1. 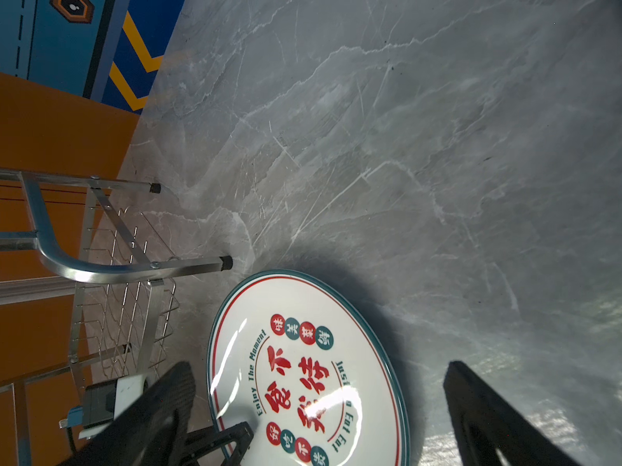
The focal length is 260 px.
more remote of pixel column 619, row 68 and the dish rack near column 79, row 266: dish rack near column 79, row 266
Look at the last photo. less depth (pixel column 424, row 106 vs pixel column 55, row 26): pixel column 424, row 106
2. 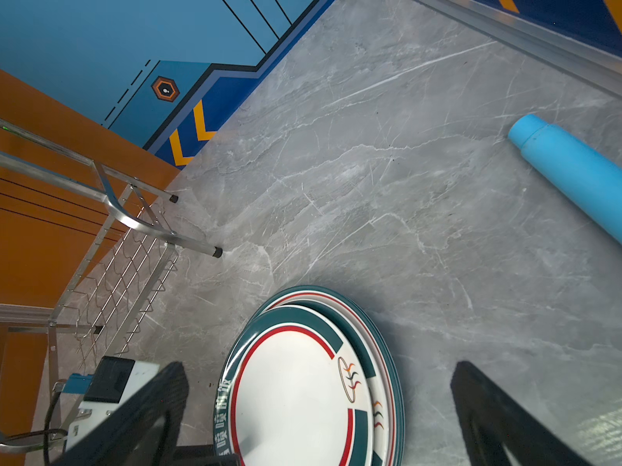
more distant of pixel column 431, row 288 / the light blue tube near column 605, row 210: pixel column 431, row 288
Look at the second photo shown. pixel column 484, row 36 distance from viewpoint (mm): 288
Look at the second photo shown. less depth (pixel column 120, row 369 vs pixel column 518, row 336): pixel column 518, row 336
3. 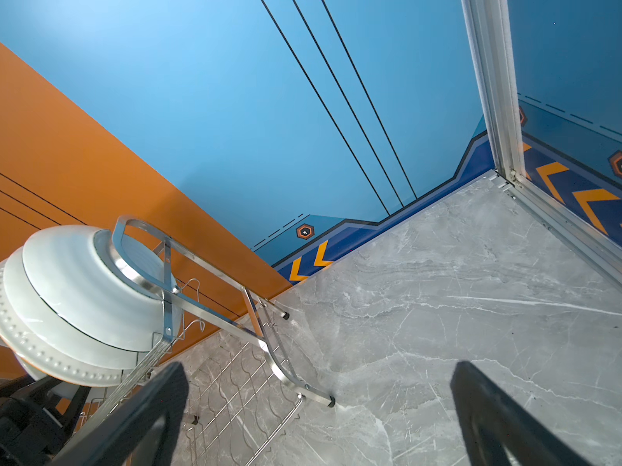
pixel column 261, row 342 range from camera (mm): 444
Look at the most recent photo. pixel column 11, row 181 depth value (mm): 490
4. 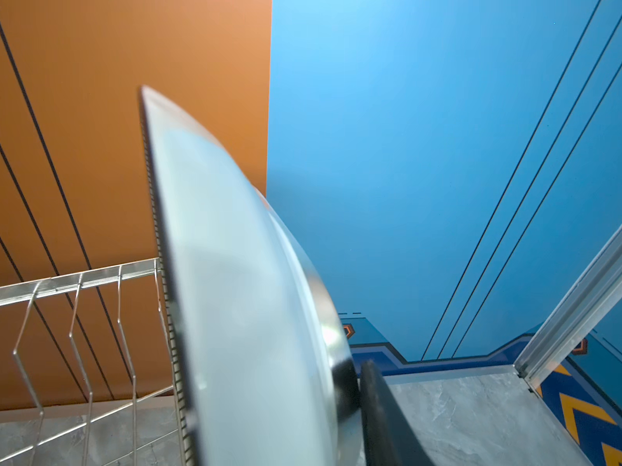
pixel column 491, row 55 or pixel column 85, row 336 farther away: pixel column 85, row 336
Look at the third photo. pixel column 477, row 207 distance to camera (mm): 520
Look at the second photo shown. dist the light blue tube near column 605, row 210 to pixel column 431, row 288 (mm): 130
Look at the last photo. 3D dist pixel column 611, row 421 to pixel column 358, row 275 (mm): 528
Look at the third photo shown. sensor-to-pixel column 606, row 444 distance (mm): 277
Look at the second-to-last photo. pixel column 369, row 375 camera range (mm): 468
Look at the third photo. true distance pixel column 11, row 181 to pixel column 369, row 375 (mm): 717
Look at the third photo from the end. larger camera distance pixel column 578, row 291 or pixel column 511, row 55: pixel column 511, row 55
